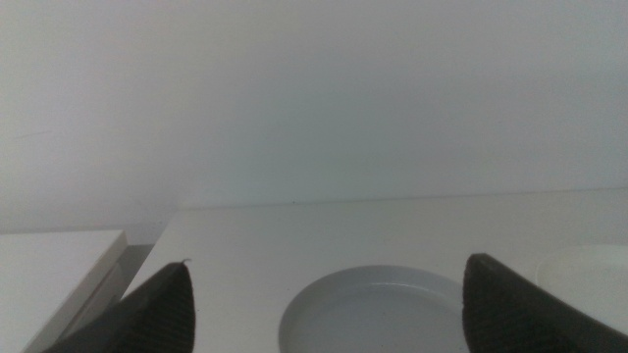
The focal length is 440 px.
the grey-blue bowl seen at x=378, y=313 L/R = right
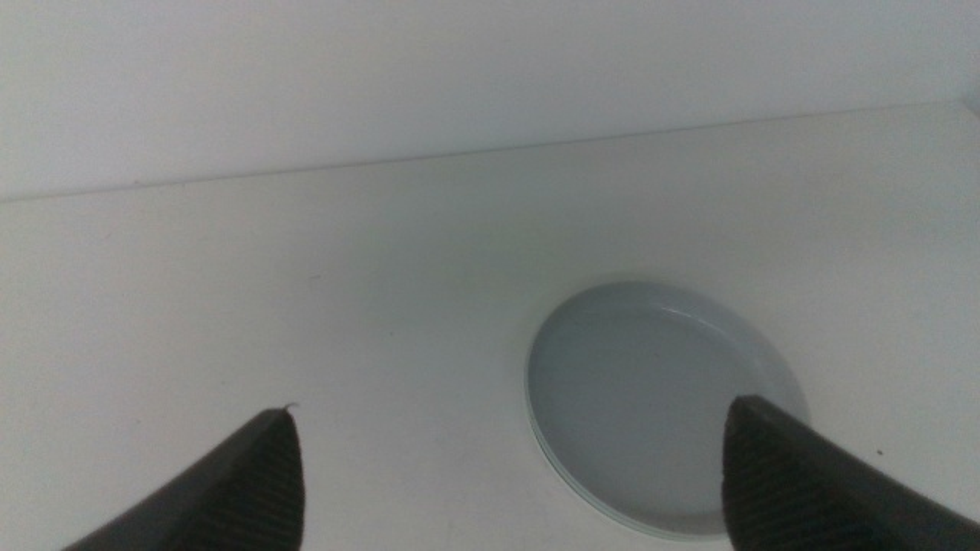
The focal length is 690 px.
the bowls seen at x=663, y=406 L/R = right
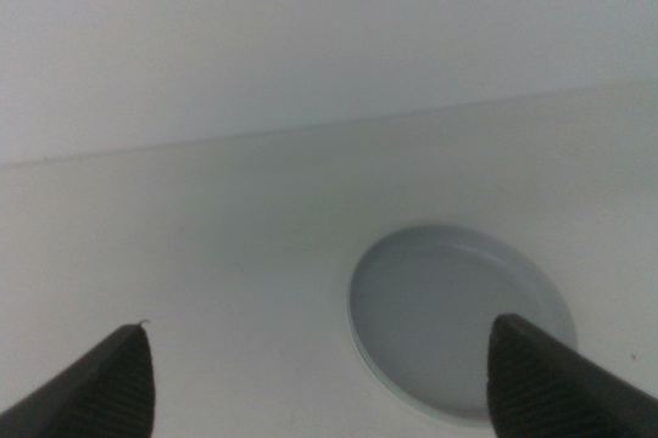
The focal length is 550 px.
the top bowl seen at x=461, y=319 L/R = right
